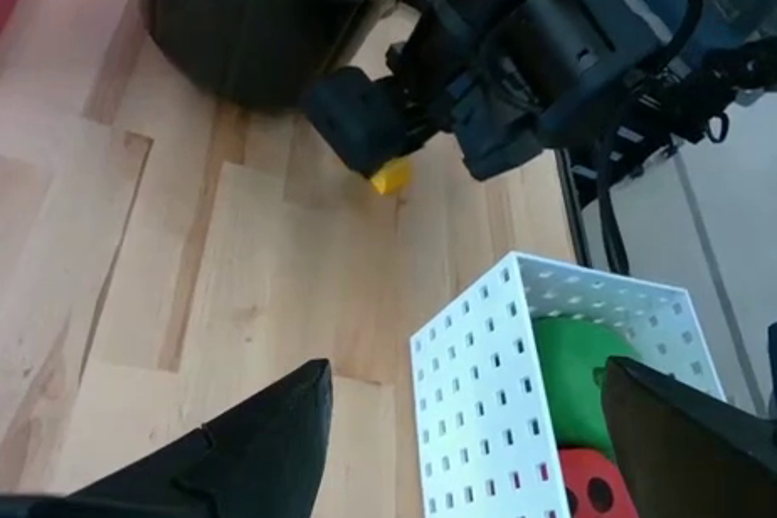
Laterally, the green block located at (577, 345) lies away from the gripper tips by 8 cm right.
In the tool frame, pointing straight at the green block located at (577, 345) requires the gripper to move down.
